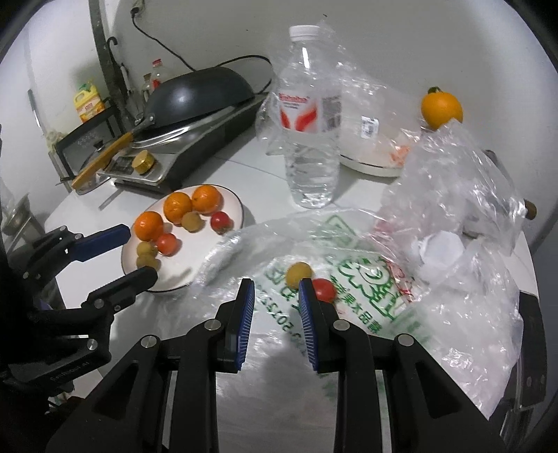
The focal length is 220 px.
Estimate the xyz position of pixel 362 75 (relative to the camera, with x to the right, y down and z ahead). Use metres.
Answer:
(0.128, -0.227, 0.242)

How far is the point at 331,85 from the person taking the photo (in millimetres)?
174

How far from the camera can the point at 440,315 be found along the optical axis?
0.145 m

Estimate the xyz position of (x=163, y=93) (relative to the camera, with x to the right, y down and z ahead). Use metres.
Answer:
(-0.253, -0.301, 0.366)

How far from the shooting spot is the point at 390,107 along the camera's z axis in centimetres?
24.6

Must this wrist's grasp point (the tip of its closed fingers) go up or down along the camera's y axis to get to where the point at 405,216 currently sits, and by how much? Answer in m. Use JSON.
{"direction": "up", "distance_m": 0.047}

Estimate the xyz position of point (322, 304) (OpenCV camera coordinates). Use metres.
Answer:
(0.022, 0.036, 0.094)

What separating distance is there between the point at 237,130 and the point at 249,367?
0.472 meters

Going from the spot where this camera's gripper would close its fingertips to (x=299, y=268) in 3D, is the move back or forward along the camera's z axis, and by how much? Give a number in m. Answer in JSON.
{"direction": "forward", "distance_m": 0.072}

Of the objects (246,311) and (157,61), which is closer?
(246,311)

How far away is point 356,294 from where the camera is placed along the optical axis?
0.195 meters

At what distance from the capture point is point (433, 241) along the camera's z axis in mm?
156

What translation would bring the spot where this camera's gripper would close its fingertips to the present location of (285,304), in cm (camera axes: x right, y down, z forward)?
(0.8, 3.8, 7.0)

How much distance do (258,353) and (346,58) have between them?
1.477ft

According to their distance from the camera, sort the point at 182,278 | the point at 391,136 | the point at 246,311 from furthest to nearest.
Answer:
the point at 391,136 > the point at 182,278 > the point at 246,311

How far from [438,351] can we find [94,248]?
1.013ft

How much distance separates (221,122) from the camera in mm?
365

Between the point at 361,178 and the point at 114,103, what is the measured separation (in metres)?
1.145

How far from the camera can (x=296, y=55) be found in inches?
6.59

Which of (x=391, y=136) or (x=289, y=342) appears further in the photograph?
(x=391, y=136)

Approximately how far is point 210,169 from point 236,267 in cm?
26.6

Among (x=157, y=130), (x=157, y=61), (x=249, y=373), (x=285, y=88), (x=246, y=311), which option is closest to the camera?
(x=246, y=311)

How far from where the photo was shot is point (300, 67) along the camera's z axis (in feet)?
0.555

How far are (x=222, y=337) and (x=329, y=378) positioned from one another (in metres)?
0.127

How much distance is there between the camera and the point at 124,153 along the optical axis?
37.6cm

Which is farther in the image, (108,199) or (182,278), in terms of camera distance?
(108,199)

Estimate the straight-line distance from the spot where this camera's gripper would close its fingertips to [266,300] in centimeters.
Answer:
8.4
